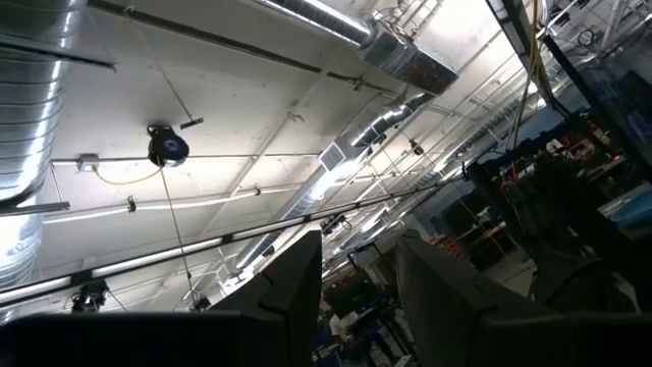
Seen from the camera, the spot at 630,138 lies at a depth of 82.3 centimeters.
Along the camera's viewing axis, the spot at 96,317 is 3.5 centimeters out.
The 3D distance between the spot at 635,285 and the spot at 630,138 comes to 52.2 centimeters.
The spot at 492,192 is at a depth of 112.0 centimeters.
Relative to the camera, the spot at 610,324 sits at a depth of 3.5 centimeters.
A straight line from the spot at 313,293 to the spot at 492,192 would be 118.3 centimeters long.
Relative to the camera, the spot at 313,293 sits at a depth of 7.9 centimeters.
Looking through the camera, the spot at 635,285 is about 49.2 centimeters away.
